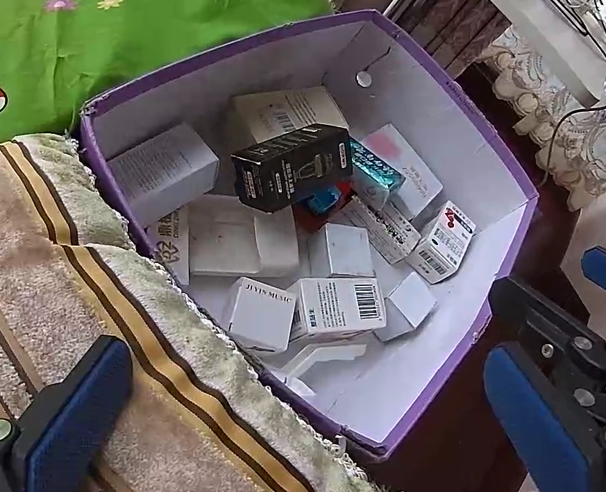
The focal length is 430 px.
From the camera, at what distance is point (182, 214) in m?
0.302

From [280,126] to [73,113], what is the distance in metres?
0.166

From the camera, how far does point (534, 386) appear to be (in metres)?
0.084

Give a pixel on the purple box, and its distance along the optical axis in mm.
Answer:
(515, 236), 336 mm

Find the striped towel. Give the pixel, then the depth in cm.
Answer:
[51,361], 9.5 cm

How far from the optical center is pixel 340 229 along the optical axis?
337mm

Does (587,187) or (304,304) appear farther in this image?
(587,187)

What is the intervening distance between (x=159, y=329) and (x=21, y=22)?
0.226 m

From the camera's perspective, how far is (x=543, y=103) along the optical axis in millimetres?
1374

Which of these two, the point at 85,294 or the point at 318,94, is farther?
the point at 318,94

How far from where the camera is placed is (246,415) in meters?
0.121

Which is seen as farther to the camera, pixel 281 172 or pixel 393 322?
pixel 393 322

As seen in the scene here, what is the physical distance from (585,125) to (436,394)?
5.038 feet

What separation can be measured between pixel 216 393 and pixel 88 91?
0.582ft

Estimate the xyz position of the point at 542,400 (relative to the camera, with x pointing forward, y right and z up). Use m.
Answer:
(0.079, 0.052, -0.035)

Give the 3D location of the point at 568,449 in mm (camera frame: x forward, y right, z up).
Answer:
(66, 52, -41)

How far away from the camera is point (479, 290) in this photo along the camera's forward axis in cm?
30.9

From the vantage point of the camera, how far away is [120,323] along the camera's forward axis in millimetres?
116

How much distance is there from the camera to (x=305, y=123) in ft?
1.113
